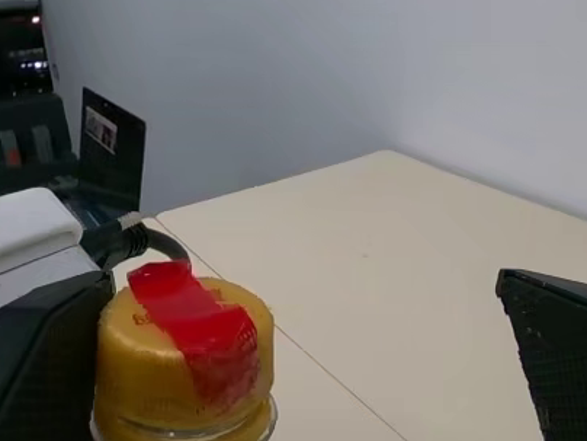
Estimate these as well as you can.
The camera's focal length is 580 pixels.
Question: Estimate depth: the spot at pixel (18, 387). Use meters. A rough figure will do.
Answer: The camera is 0.06 meters from the spot at pixel (18, 387).

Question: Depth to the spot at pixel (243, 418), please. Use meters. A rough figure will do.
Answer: Looks like 0.09 meters.

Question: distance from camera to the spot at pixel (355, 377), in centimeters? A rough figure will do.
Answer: I'd estimate 42 centimeters.

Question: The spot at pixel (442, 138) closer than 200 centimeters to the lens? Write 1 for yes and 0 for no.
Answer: 1

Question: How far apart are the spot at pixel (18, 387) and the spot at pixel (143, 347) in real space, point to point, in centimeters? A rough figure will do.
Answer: Roughly 2 centimeters in a straight line.

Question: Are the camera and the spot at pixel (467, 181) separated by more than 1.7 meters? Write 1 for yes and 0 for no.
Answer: 0

